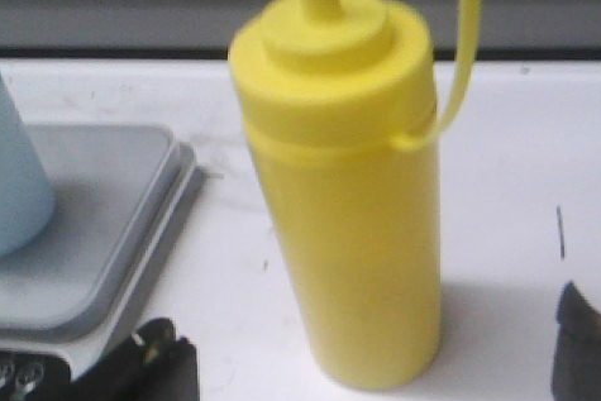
Sweeping upward from the bottom border of the picture, would the cup be reached after the bottle at (332, 66)?
Answer:
No.
Which way, right or left, should the view swing so the shot moves off the bottle at (332, 66) and onto the cup?
Answer:
Left.
Which side of the bottle at (332, 66) would I tap, right or left as seen in the image, to move it farther from the cup?
Answer:
Left.
Sorting objects by depth in ascending order, with depth measured from the camera, which comes last, the bottle at (332, 66) or the cup?
Answer:
The cup.
